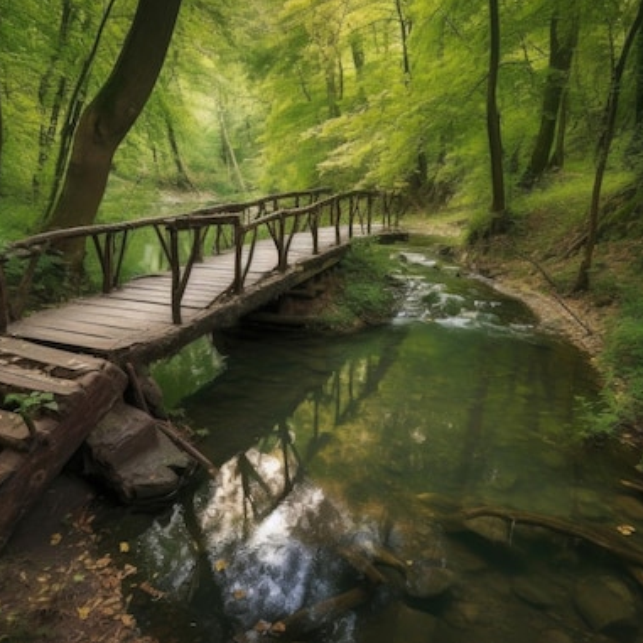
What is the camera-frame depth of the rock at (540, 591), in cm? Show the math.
Opposite edges: (511, 583), (562, 602)
True span parallel to the image plane: about 37.7 cm
Apparent span = sqrt((562 - 511)^2 + (602 - 583)^2) = 54 px
Focal length: about 470 px
Distance from the camera = focal length * true span / apparent span = 470 * 37.7 / 54 = 328.1 cm
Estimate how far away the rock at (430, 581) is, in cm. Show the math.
Opposite edges: (405, 581), (456, 581)
True span parallel to the image plane: about 36.4 cm
Apparent span = 456 - 405 = 51 px
Distance from the camera = focal length * true span / apparent span = 470 * 36.4 / 51 = 335.5 cm
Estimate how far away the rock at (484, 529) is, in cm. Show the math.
Opposite edges: (464, 526), (509, 531)
True span parallel to the image plane: about 37.6 cm
Apparent span = sqrt((509 - 464)^2 + (531 - 526)^2) = 45 px
Distance from the camera = focal length * true span / apparent span = 470 * 37.6 / 45 = 392.7 cm
